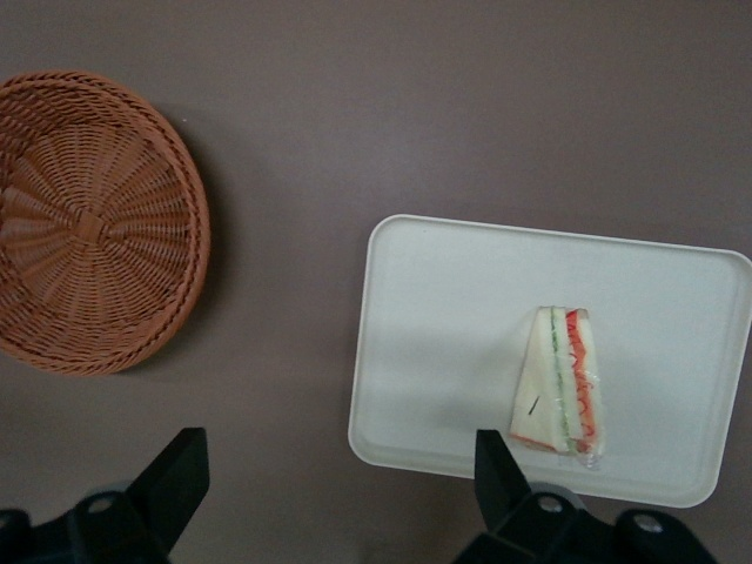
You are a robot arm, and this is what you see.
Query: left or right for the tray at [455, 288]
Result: The answer is right.
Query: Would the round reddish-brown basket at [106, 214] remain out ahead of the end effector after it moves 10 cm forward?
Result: yes
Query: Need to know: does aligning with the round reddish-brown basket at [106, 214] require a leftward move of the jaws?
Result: yes
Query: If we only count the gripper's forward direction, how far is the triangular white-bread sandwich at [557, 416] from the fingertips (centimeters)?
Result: Still 20.7 cm.
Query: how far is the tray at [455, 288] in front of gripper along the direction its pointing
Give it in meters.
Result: About 0.306 m along the axis.
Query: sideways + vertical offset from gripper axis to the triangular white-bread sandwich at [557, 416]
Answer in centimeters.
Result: Aligning the claw with the triangular white-bread sandwich at [557, 416] in the end effector's frame takes 16.4 cm to the right and 9.2 cm down.
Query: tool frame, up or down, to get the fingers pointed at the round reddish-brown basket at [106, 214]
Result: In the end effector's frame, pointing straight at the round reddish-brown basket at [106, 214] requires the gripper to move up.
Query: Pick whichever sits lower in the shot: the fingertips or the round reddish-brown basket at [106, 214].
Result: In the shot, the fingertips appear lower than the round reddish-brown basket at [106, 214].
